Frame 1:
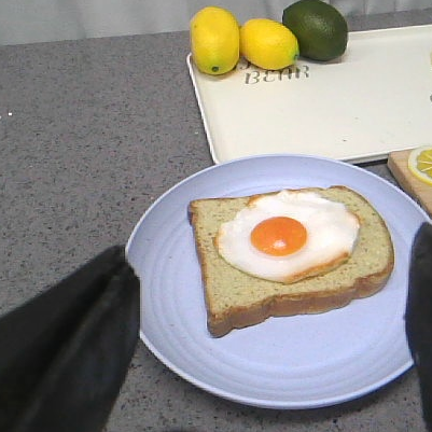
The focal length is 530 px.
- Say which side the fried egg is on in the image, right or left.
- right
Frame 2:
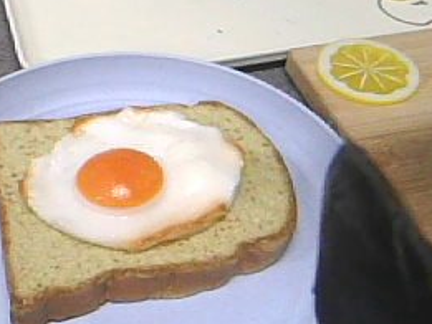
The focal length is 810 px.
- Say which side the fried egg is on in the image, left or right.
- left
